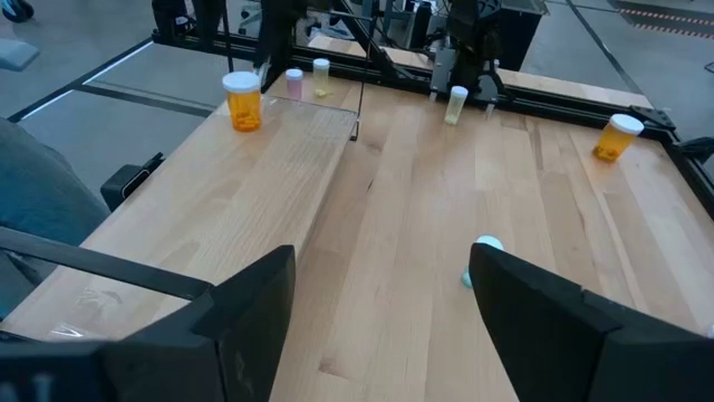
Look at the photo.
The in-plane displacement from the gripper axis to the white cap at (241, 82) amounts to 15.5 cm left and 3.6 cm up.
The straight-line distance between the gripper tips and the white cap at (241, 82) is 40.6 cm.
